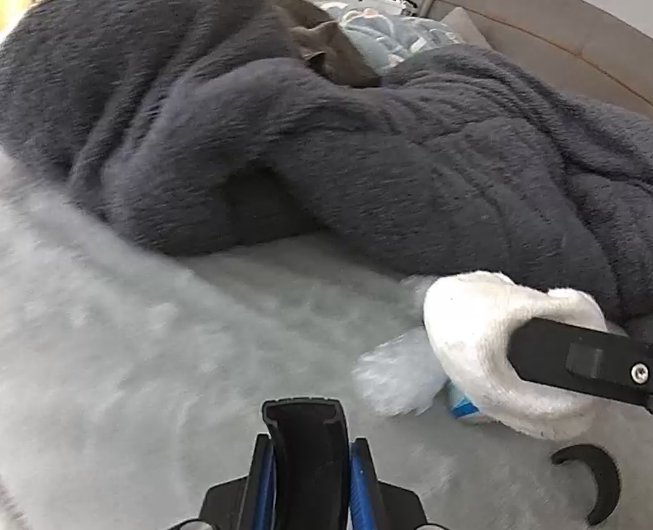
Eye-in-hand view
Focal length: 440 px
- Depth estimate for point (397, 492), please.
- Maybe 8.9 cm.
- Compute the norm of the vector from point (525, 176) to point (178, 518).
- Somewhere around 36.6 cm.
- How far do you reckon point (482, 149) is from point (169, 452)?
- Straight line: 34.9 cm.
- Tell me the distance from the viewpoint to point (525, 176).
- Around 36.1 cm.
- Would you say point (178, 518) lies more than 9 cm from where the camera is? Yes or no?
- Yes.
